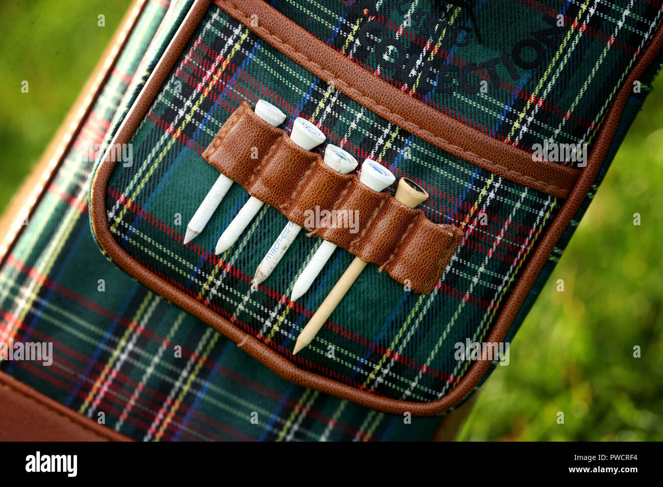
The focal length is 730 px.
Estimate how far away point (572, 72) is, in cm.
29.7
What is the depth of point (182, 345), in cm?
34.9
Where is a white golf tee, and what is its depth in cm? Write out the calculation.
Position in the image: (326, 248)
Edges: (291, 299), (382, 167)
Apparent size = sqrt((382 - 291)**2 + (299 - 167)**2) = 160 px
Actual size ~ 6.6 cm
Depth = focal length * actual size / apparent size = 730 * 6.6 / 160 = 30.1 cm
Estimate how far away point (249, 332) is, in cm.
31.6
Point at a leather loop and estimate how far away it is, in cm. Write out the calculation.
Position in the image: (332, 200)
Edges: (217, 133), (445, 266)
Apparent size = sqrt((445 - 217)**2 + (266 - 133)**2) = 264 px
Actual size ~ 10.8 cm
Depth = focal length * actual size / apparent size = 730 * 10.8 / 264 = 29.9 cm
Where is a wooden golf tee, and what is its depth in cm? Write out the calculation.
Position in the image: (355, 269)
Edges: (294, 352), (417, 184)
Apparent size = sqrt((417 - 294)**2 + (352 - 184)**2) = 208 px
Actual size ~ 8.7 cm
Depth = focal length * actual size / apparent size = 730 * 8.7 / 208 = 30.5 cm
